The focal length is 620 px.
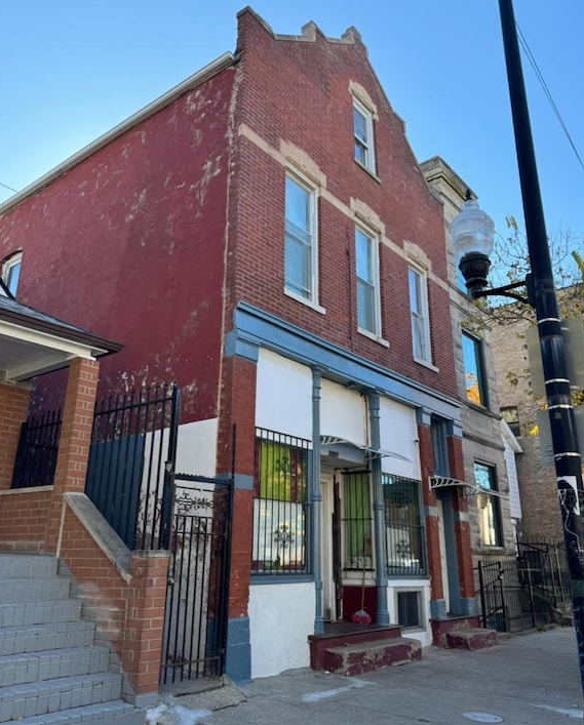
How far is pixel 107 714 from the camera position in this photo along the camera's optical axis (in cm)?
519

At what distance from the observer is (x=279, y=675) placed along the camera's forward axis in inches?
315

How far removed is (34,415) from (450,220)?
464 inches

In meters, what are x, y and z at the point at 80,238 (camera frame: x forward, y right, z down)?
(12.74, -4.32, -2.54)

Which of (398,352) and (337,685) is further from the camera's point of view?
(398,352)

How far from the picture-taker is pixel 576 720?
635cm

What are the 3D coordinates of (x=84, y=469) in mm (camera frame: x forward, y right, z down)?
(7403, -2482, 1279)

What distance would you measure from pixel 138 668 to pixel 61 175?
11628 mm

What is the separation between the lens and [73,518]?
22.6ft

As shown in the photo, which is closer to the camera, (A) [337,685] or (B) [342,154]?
(A) [337,685]

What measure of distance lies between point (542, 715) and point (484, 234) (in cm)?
509

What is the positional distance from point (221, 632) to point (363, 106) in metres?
11.4

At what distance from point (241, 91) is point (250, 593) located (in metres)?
7.66

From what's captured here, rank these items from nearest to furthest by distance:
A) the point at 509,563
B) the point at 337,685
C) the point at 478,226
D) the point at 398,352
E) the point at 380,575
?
the point at 478,226 → the point at 337,685 → the point at 380,575 → the point at 398,352 → the point at 509,563

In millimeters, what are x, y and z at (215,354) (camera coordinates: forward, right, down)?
(8820, -1093, -115)

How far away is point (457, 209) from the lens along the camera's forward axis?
1811 centimetres

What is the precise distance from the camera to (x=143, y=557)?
5927mm

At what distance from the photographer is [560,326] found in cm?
519

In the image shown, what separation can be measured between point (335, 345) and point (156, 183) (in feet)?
14.3

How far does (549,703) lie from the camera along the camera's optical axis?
7.08m

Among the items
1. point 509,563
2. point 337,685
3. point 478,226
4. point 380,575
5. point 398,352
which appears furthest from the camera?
point 509,563

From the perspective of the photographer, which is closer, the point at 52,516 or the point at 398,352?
the point at 52,516

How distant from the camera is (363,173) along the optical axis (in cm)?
1306
